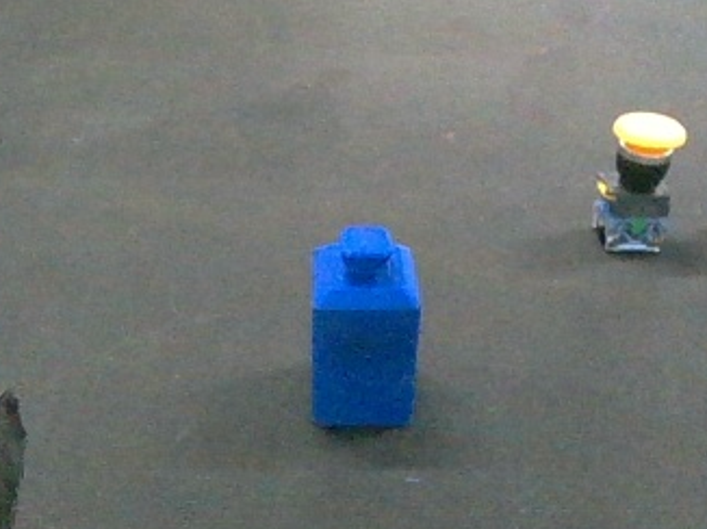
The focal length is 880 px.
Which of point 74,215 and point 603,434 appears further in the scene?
point 74,215

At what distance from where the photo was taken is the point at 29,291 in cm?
48.7

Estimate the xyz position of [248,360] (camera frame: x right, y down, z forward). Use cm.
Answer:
(-5.3, 4.8, 44.2)

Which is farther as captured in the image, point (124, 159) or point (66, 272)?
point (124, 159)

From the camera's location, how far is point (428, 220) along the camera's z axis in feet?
1.848

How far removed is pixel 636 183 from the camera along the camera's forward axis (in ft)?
1.681

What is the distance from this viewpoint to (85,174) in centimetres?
60.9

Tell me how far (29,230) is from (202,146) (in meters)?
0.156

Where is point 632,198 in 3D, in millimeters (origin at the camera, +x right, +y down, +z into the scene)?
(160, -39, 515)

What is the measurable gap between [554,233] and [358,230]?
0.216 meters

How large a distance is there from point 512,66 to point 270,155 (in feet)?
0.939

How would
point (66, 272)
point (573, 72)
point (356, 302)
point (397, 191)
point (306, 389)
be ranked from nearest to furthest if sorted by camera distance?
point (356, 302) → point (306, 389) → point (66, 272) → point (397, 191) → point (573, 72)

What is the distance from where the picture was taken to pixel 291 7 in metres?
0.936

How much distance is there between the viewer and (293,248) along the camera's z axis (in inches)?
20.93

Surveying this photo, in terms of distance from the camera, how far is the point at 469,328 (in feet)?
1.537

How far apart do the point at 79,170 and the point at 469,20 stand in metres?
0.477

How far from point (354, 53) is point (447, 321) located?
423 millimetres

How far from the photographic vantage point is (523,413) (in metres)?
0.418

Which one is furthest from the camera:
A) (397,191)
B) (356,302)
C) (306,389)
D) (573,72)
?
(573,72)

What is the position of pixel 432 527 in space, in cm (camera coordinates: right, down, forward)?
(3.2, 10.7, 36.3)

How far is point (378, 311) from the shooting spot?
0.366 metres

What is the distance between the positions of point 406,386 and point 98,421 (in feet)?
0.469

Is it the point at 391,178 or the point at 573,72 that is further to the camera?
the point at 573,72
